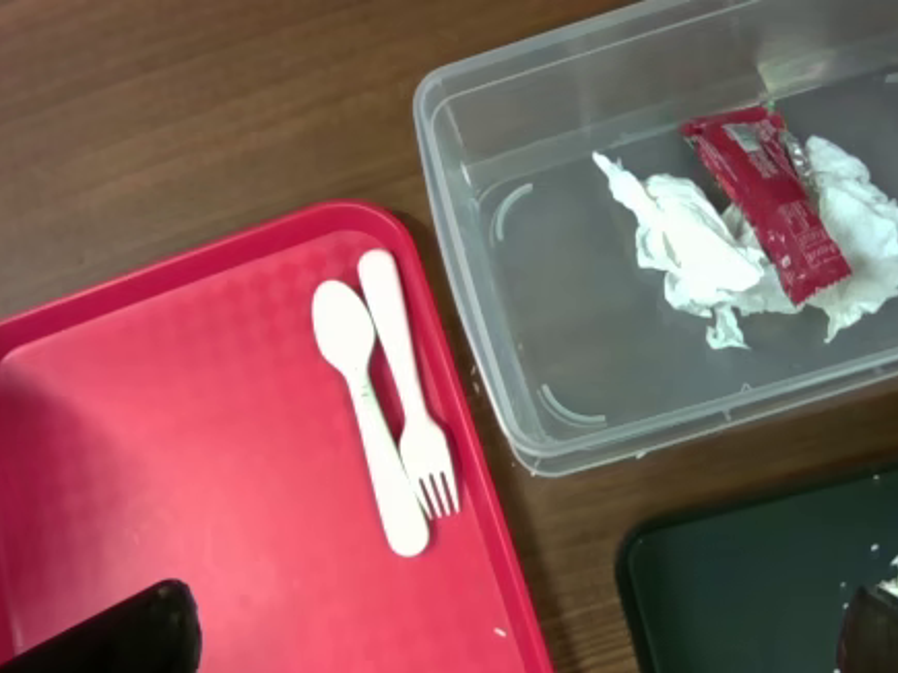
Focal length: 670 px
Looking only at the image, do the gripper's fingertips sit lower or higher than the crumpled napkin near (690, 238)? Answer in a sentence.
The gripper's fingertips are lower in the image.

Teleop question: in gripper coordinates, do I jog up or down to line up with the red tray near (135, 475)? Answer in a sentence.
In the gripper's own frame, the vertical direction toward the red tray near (135, 475) is down.

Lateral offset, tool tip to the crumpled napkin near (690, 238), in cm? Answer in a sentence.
The arm's lateral step to align the jaws with the crumpled napkin near (690, 238) is 8.6 cm to the right.

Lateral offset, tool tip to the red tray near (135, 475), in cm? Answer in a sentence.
The arm's lateral step to align the jaws with the red tray near (135, 475) is 22.4 cm to the left.

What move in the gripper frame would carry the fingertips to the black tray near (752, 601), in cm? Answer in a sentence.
The TCP reaches the black tray near (752, 601) after a tool-frame translation of 11.8 cm to the right, 17.9 cm down and 19.0 cm forward.

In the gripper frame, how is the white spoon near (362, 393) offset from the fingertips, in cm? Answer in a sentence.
In the end effector's own frame, reaching the white spoon near (362, 393) takes a move of 8.8 cm to the left, 9.4 cm down and 25.8 cm forward.

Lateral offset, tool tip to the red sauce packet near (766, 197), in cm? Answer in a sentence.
The arm's lateral step to align the jaws with the red sauce packet near (766, 197) is 12.5 cm to the right.

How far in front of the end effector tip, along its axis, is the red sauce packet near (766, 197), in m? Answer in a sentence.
The fingertips would draw level with the red sauce packet near (766, 197) after a forward move of 0.275 m.

